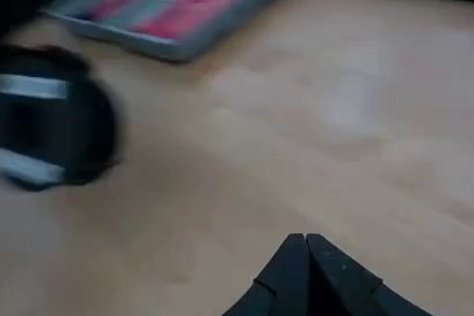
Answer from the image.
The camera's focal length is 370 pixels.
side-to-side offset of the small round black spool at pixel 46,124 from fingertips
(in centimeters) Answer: 12.8 cm left
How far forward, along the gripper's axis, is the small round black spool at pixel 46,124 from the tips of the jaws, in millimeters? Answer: 96 mm
